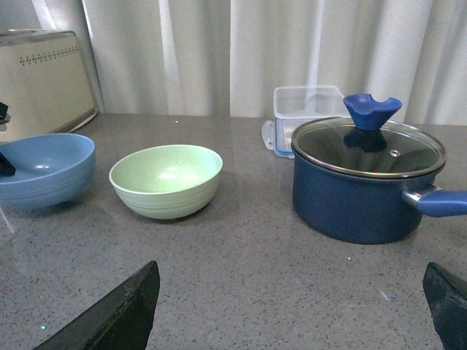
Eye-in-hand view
For the green bowl, the width is 12.1 centimeters.
The range from the camera to the cream appliance is 56.9 centimeters.
The depth of the green bowl is 44.0 centimeters.
The 3D distance between the green bowl at (166, 179) and the cream appliance at (45, 82) comes to 33.8 centimeters.
